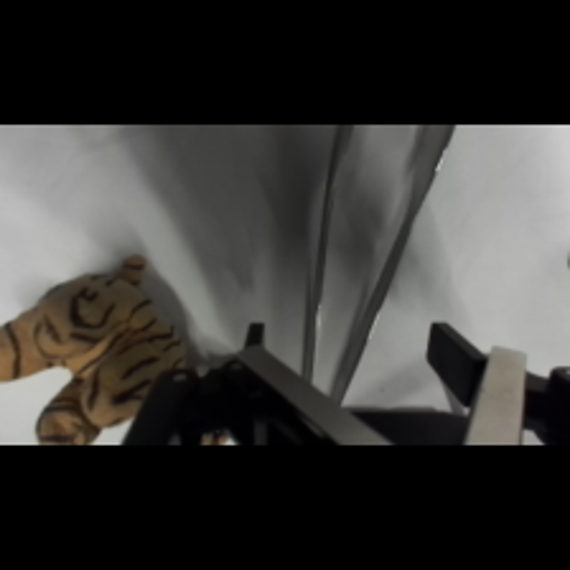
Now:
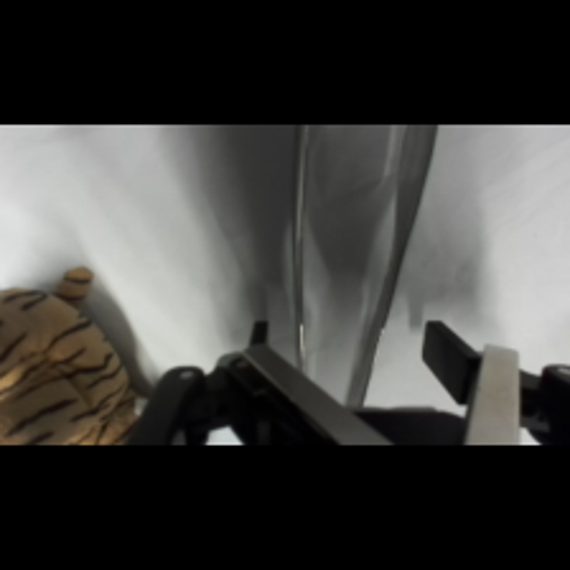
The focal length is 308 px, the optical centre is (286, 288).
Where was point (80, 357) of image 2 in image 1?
[153, 326]
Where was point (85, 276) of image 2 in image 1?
[139, 263]
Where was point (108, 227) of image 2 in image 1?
[158, 217]
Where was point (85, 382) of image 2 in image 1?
[161, 346]
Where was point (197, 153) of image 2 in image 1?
[231, 144]
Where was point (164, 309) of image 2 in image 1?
[211, 285]
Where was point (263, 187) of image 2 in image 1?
[290, 167]
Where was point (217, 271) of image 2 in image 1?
[255, 245]
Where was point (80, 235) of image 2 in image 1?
[133, 227]
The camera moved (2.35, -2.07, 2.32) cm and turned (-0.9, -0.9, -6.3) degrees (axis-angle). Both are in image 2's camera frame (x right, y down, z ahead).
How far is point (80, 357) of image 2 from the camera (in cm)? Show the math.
In image 1: (153, 326)
Lens distortion: small
With the camera's turn undone = (153, 326) rotated by (0.9, 0.9, 6.3) degrees = (156, 306)
Disparity in x = 156 - 80 = 76 px
Pixels from centre = 156 - 286 = -130 px
Depth = (focal length · move right - pixels from centre · move ahead) / disparity = (308 · 2.35 - (-130) · 2.32) / 76 = (723.8 - (-301.6)) / 76 = 1025.4 / 76 = 13.5 cm
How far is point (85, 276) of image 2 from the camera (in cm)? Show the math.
In image 1: (139, 263)
Lens distortion: small
With the camera's turn undone = (139, 263) rotated by (0.9, 0.9, 6.3) degrees = (148, 243)
Disparity in x = 148 - 85 = 63 px
Pixels from centre = 148 - 286 = -138 px
Depth = (focal length · move right - pixels from centre · move ahead) / disparity = (308 · 2.35 - (-138) · 2.32) / 63 = (723.8 - (-320.16)) / 63 = 1043.96 / 63 = 16.6 cm
